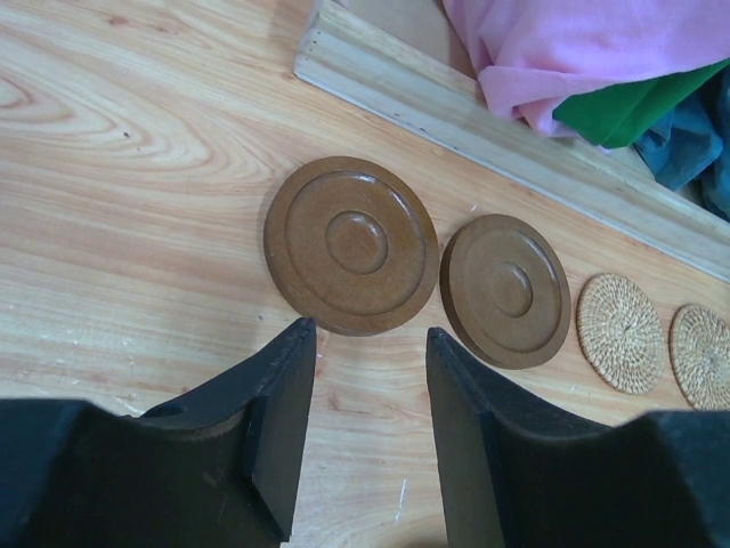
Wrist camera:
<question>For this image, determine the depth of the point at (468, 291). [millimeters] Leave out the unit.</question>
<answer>291</answer>
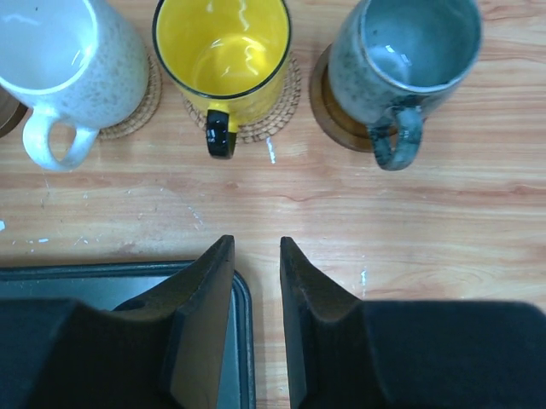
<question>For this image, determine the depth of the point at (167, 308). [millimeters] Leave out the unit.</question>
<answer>72</answer>
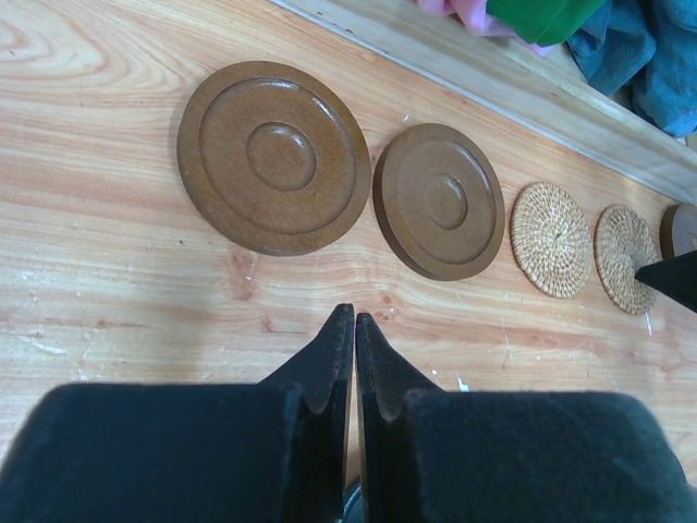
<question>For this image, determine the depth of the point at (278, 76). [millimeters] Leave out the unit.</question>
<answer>238</answer>
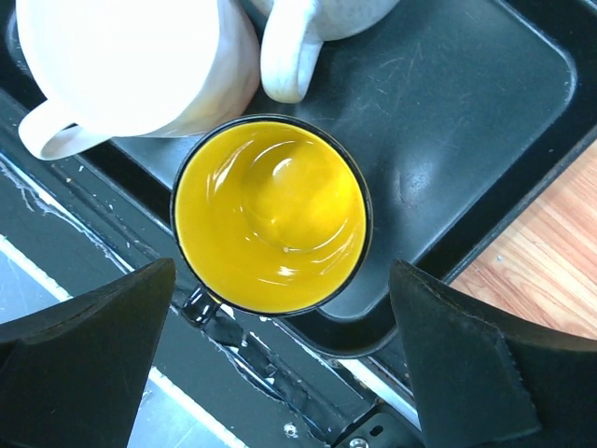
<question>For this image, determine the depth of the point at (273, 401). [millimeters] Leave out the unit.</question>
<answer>269</answer>
